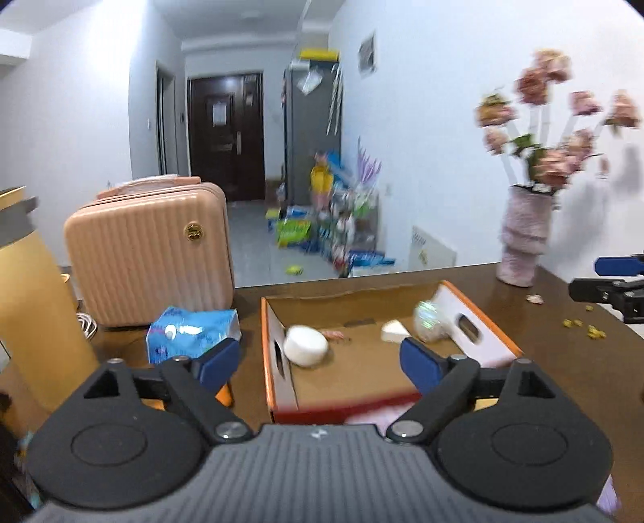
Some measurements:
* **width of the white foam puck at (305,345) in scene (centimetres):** 6.2
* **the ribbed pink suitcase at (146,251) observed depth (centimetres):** 42.6
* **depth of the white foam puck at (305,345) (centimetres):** 41.6
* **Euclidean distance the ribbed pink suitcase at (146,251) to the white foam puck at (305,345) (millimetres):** 292
